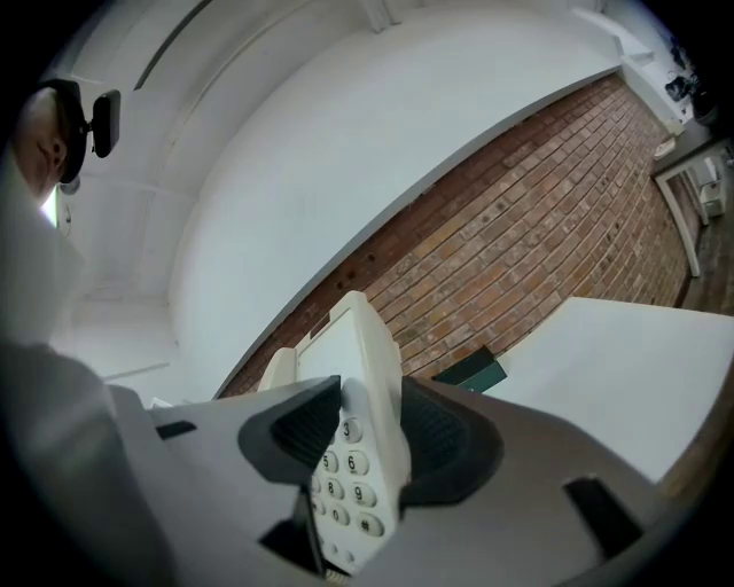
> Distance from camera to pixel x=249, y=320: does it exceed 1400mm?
no
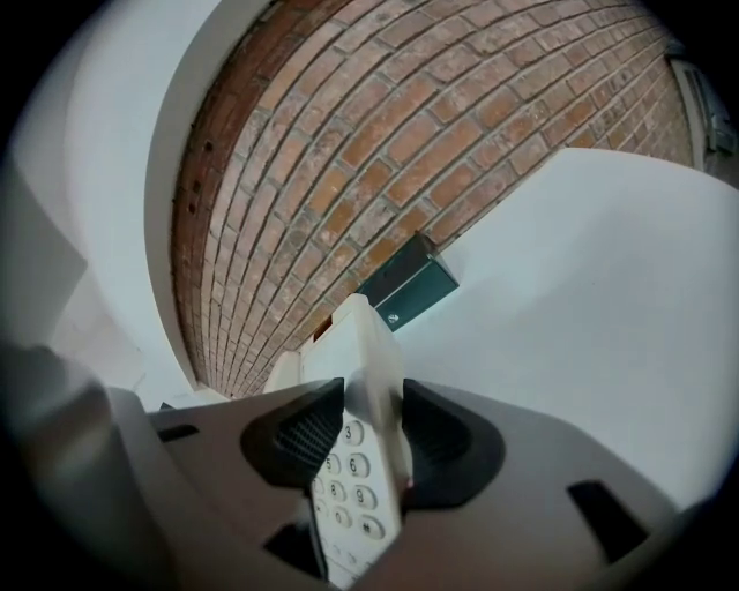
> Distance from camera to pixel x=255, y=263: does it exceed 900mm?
no
